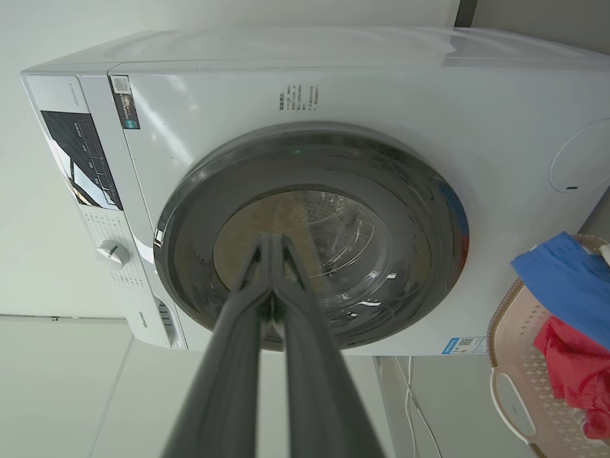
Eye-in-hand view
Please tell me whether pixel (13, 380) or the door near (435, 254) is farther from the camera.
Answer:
pixel (13, 380)
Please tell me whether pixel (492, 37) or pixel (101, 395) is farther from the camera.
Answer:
pixel (101, 395)
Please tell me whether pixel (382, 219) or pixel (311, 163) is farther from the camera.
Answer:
pixel (382, 219)
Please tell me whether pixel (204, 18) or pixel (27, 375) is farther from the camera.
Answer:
pixel (27, 375)
